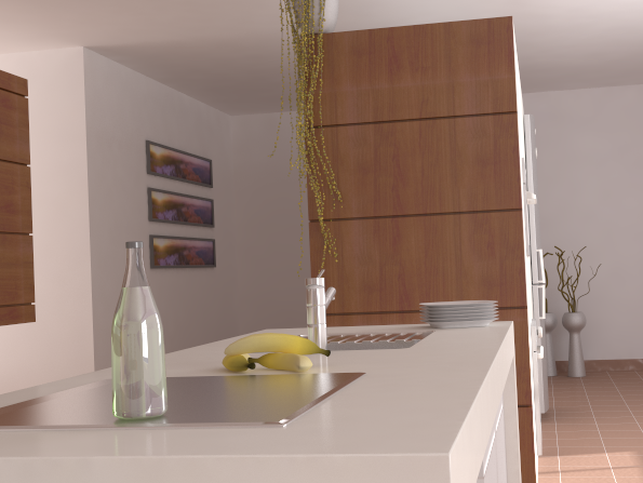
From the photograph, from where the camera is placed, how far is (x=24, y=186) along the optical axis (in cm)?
473

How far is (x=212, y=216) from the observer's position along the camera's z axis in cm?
844

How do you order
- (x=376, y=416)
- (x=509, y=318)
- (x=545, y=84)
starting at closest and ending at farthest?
(x=376, y=416) → (x=509, y=318) → (x=545, y=84)

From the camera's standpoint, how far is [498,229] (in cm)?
391

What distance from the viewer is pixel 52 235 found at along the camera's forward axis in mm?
6242

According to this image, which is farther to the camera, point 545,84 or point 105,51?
point 545,84

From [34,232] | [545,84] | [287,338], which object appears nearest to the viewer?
[287,338]

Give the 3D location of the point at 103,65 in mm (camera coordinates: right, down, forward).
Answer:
(-1464, -1184, 6495)

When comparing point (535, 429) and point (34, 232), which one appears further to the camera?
point (34, 232)

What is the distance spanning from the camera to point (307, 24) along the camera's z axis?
160 inches

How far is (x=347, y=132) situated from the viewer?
406 cm

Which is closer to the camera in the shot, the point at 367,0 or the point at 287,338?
the point at 287,338

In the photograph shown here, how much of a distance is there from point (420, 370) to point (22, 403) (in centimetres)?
68

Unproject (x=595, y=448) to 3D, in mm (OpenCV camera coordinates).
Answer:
(1424, 1076, 4924)

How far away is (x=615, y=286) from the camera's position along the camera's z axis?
831cm

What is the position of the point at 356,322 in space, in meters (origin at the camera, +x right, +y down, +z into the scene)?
(0.15, 0.34, 4.03)

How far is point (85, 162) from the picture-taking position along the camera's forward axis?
6.20m

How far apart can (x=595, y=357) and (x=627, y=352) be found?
0.27 m

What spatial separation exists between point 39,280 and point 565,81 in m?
4.57

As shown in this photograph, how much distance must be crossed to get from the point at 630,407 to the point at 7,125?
13.8ft

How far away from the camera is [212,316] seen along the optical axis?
835cm

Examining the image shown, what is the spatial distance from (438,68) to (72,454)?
3171mm

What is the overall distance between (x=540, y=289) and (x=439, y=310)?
3.26 metres
